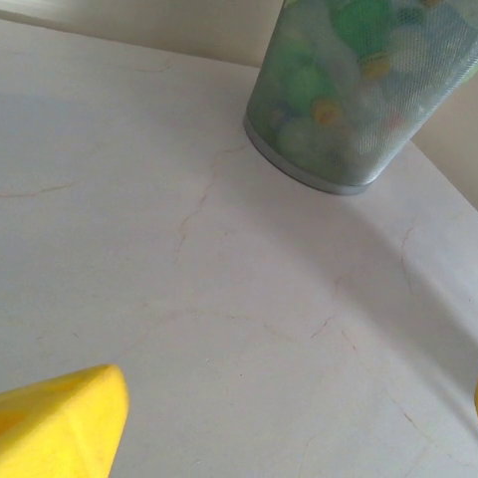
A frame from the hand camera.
Estimate the straight-line distance from the gripper tips to the bin at column 358, row 95. Answer in centimeters. Number only.
=> 38.1
